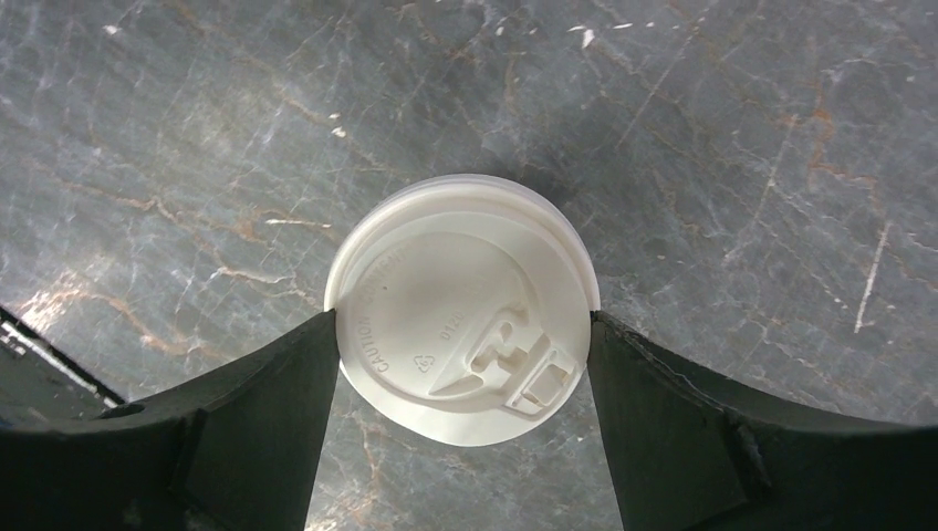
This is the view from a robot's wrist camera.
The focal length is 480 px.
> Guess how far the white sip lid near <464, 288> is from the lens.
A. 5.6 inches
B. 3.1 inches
A
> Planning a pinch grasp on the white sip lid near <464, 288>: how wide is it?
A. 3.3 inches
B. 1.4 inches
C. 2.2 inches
A
